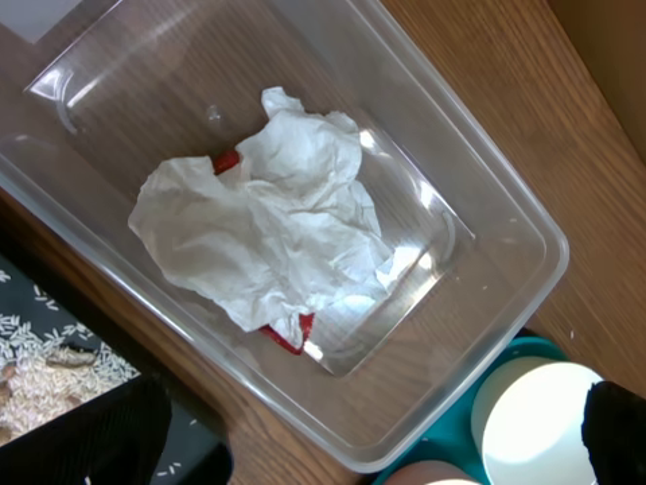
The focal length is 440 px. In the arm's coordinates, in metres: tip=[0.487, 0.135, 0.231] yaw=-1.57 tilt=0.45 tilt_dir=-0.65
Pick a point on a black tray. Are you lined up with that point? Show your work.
Black tray: at (2, 310)
Spot straight below the gripper: (294, 268)
Offset right in the picture ~ -0.181 m
Offset up in the picture ~ -0.030 m
Picture right, in the arm's axes = (cos(yaw), sin(yaw)) = (cos(-1.57), sin(-1.57)) = (0.001, -1.000)
Picture up, in the arm's axes = (-sin(yaw), cos(yaw)) = (1.000, 0.001)
Move = offset right * picture right + offset up * picture up = -0.181 * (0.001, -1.000) + (-0.030) * (1.000, 0.001) = (-0.030, 0.181) m
Goal = tip + move = (0.487, 0.135) + (-0.030, 0.181) = (0.457, 0.316) m
Length of the move = sqrt((-0.030)**2 + 0.181**2) = 0.183 m
Lined up (within 0.02 m)? 0.183 >= 0.02, so no
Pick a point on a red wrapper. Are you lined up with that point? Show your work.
Red wrapper: at (226, 160)
Spot straight below the gripper: (294, 268)
Offset right in the picture ~ -0.040 m
Offset up in the picture ~ 0.066 m
Picture right, in the arm's axes = (cos(yaw), sin(yaw)) = (cos(-1.57), sin(-1.57)) = (0.001, -1.000)
Picture up, in the arm's axes = (-sin(yaw), cos(yaw)) = (1.000, 0.001)
Move = offset right * picture right + offset up * picture up = -0.040 * (0.001, -1.000) + 0.066 * (1.000, 0.001) = (0.066, 0.040) m
Goal = tip + move = (0.487, 0.135) + (0.066, 0.040) = (0.553, 0.175) m
Length of the move = sqrt(0.066**2 + 0.040**2) = 0.077 m
Lined up (within 0.02 m)? 0.077 >= 0.02, so no
